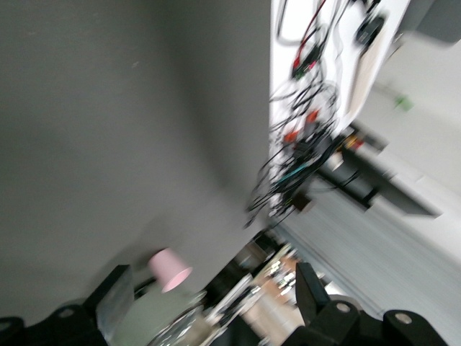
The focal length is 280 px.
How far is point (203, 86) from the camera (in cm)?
45.0
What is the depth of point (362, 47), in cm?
81.1
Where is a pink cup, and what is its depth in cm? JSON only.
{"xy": [171, 267], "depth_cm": 70.3}
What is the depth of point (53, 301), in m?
0.517
